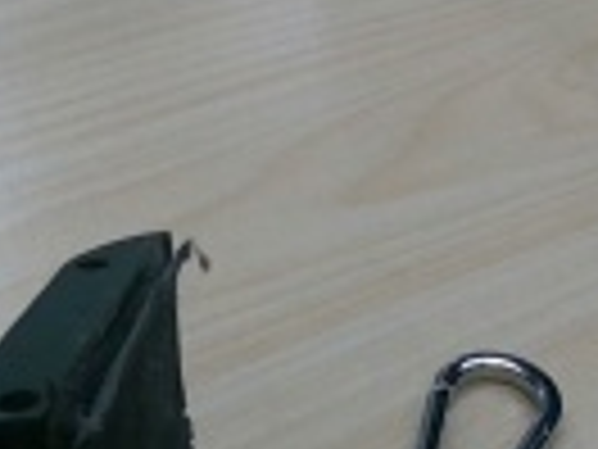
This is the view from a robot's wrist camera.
Tell me how far into the scene the point at 414,319 sits, measured from the camera. Use cm. Tell me briefly.
17 centimeters from the camera.
Which of these two is further from the camera: the point at 219,251, the point at 346,437? Tell me briefly.
It would be the point at 219,251.
Need the closer of the point at 310,29 and the point at 246,328 to the camera. Tell me briefly.
The point at 246,328 is nearer.
i need the depth for the point at 505,238
Use cm. Tell me briefly.
About 19 centimeters from the camera.
Could you estimate how far the point at 283,219 is from the camera? Use cm. Tell me briefly.
I'd estimate 20 centimeters.
